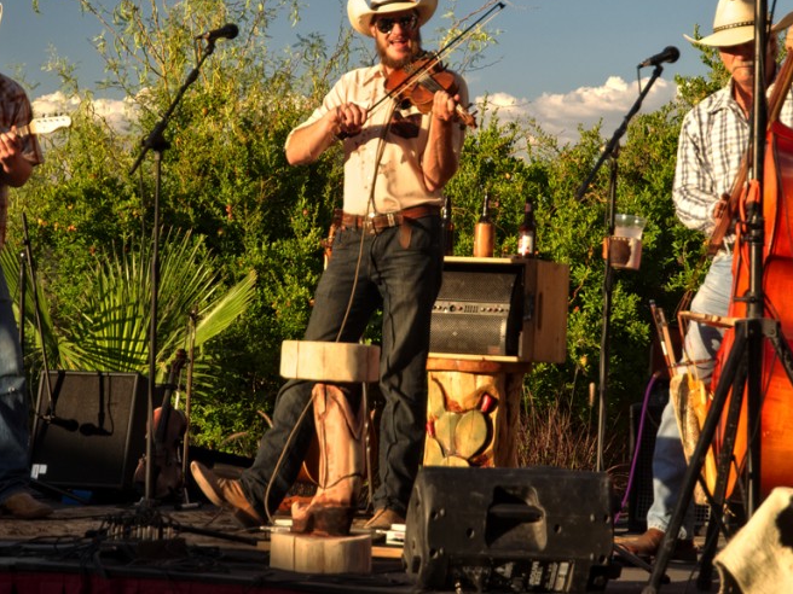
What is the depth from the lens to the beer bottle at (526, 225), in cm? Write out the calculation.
Opposite edges: (527, 200), (527, 257)
Real size parallel to the image plane ≈ 28.1 cm
Size in pixels = 257 − 200 = 57 px
Focal length ≈ 1410 px
Depth = focal length × real size ÷ size in pixels = 1410 × 28.1 ÷ 57 = 695.1 cm
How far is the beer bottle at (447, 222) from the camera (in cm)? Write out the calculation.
Opposite edges: (447, 195), (448, 255)
Real size parallel to the image plane ≈ 28.1 cm
Size in pixels = √((448 − 447)² + (255 − 195)²) = 60 px
Depth = focal length × real size ÷ size in pixels = 1410 × 28.1 ÷ 60 = 660.4 cm
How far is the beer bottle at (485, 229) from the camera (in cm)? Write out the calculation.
Opposite edges: (486, 192), (483, 257)
Real size parallel to the image plane ≈ 32.3 cm
Size in pixels = √((486 − 483)² + (257 − 192)²) = 65 px
Depth = focal length × real size ÷ size in pixels = 1410 × 32.3 ÷ 65 = 700.7 cm
